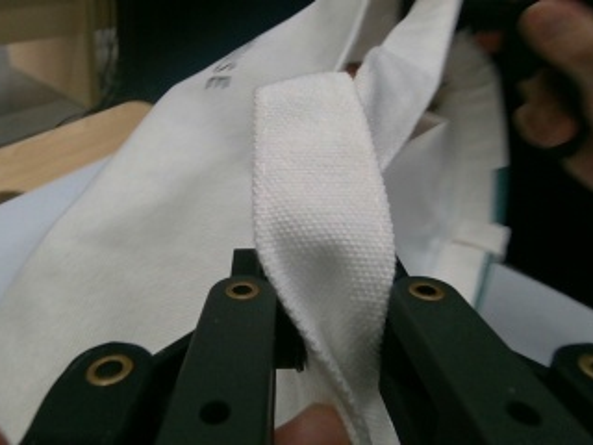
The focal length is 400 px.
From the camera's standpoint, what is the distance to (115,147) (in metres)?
0.447

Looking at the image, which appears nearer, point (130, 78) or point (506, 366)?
point (506, 366)

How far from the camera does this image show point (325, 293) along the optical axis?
82mm

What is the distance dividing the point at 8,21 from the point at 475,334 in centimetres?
173.9

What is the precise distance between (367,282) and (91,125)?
489 millimetres

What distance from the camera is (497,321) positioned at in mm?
354

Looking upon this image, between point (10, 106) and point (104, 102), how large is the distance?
58.4cm

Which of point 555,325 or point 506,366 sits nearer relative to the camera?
point 506,366

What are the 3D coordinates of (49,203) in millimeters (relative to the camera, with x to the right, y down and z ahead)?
(-215, -17, 332)

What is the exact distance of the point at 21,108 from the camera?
1637 millimetres

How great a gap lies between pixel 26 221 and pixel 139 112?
253mm

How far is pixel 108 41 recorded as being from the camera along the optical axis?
156.5 centimetres

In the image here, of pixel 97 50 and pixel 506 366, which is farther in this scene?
pixel 97 50

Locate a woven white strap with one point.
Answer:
(321,195)

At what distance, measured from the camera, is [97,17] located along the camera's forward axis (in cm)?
152.5

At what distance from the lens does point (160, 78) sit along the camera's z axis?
1.438 meters

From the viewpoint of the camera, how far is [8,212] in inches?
12.33

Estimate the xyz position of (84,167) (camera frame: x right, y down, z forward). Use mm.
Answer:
(-208, -54, 378)
